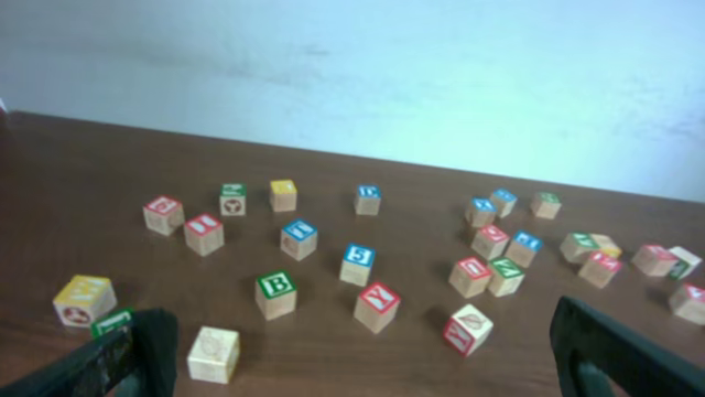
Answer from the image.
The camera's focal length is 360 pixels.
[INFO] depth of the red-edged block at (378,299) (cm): 34.3
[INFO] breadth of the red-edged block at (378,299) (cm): 4.0
